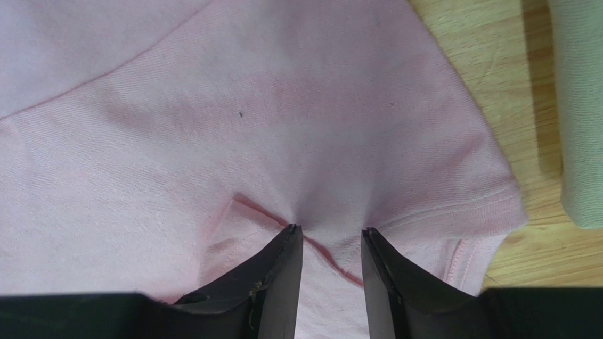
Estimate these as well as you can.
Is the pink t-shirt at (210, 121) on the left or right of the gripper as seen in the photo?
left
How far does the TCP still need to travel forward to reach the level of the pink t-shirt, in cm?
roughly 1.7 centimeters
